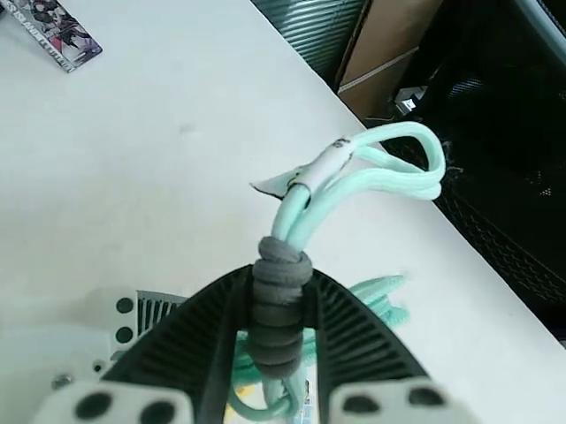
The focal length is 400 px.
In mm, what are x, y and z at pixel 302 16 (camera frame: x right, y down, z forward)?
(29, -493, 1006)

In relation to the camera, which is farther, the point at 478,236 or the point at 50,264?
the point at 478,236

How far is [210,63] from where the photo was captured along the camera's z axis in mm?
472

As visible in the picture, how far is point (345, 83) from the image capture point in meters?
1.20

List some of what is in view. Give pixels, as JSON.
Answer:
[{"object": "mint cord", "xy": [375, 166]}]

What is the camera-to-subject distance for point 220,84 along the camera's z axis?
0.46 m

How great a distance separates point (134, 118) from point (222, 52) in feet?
0.48

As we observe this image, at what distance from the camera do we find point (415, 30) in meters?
1.26

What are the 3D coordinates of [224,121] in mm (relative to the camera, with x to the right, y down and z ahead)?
(-74, -100, 440)

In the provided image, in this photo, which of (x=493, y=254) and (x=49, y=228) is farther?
(x=493, y=254)

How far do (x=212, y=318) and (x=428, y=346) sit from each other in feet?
1.11

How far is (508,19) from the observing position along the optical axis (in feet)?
1.34

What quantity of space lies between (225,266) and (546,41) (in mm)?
368

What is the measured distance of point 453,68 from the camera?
1.823ft

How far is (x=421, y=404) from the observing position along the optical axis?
78mm

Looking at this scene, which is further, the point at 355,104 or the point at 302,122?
the point at 355,104

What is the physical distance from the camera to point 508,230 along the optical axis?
23.24 inches

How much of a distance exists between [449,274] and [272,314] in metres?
0.36
